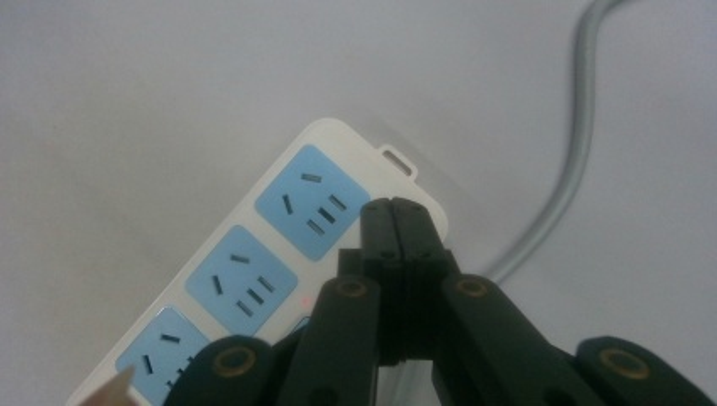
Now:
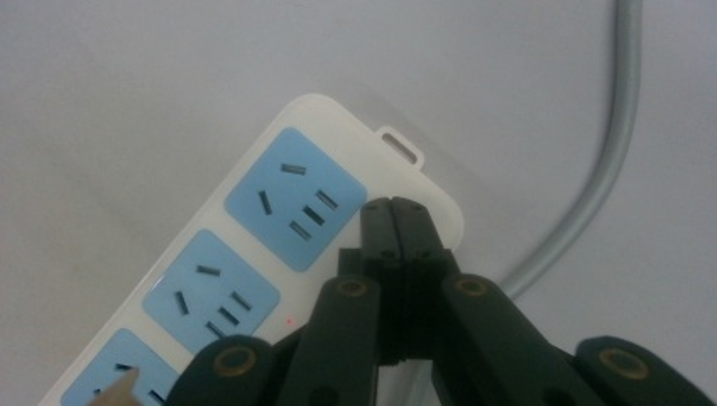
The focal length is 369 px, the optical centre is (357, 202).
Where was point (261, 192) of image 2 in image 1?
[284, 195]
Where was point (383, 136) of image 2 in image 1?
[383, 152]
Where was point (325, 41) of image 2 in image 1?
[337, 74]
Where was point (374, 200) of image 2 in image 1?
[375, 200]
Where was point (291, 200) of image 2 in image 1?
[309, 202]
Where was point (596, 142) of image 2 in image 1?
[560, 161]
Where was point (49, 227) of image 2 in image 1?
[101, 224]
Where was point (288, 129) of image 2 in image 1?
[307, 145]
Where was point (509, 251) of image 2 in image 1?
[489, 250]
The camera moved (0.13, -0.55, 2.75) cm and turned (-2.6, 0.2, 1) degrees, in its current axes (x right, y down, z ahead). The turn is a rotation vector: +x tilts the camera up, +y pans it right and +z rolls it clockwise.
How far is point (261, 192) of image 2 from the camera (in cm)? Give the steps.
Same point in image 1: (284, 195)
Lens distortion: small
With the camera's turn undone = (284, 195) rotated by (2.6, -0.2, -1) degrees = (282, 180)
Parallax in x = 282 - 261 = 21 px
Pixels from centre = 282 - 357 = -75 px
Depth = (focal length * move right - pixels from centre * move ahead) / parallax = (369 * 0.13 - (-75) * 2.75) / 21 = (47.97 - (-206.25)) / 21 = 254.22 / 21 = 12.1 cm
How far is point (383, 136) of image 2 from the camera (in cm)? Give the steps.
Same point in image 1: (383, 152)
Lens distortion: small
With the camera's turn undone = (383, 152) rotated by (2.6, -0.2, -1) degrees = (381, 134)
Parallax in x = 381 - 383 = -2 px, too small to triangulate
Depth by eye: about 14.1 cm
